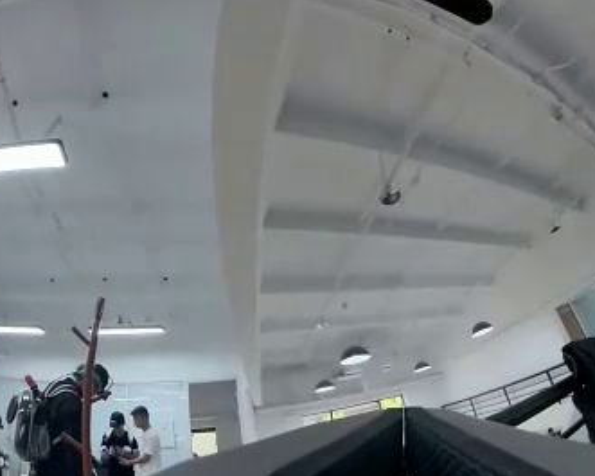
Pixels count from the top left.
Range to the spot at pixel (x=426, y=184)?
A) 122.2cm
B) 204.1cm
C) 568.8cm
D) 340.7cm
D)
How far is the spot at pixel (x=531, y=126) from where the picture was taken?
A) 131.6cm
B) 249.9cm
B)
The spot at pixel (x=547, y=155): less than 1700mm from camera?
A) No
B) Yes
A)
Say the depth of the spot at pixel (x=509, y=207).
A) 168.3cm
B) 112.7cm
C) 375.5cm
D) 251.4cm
C)
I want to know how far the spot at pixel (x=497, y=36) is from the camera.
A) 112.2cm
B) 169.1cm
B)
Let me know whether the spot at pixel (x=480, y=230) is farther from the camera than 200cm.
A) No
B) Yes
B)
